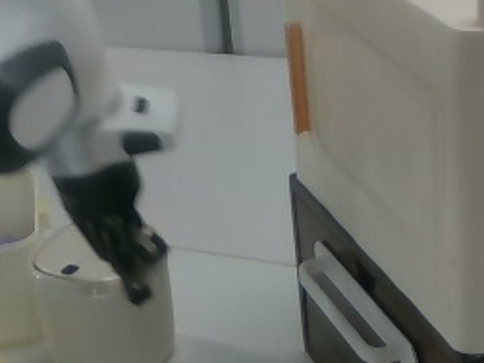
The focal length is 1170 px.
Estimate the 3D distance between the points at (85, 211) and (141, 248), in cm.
6.1
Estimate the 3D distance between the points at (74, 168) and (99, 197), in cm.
4.0
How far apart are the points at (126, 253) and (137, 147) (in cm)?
13.6
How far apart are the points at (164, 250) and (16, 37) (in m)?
0.249
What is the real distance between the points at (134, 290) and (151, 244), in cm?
8.9
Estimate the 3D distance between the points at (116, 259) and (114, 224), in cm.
4.3
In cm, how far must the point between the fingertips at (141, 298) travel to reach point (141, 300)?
1.8
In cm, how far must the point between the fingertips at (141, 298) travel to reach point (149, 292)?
1.8
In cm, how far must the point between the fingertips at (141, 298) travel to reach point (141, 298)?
1.9
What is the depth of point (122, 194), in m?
0.996
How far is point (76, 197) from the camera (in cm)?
99.0
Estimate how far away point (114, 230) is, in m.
1.030
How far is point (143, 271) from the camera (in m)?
1.033
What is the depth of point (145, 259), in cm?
101.4
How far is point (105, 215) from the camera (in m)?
1.001
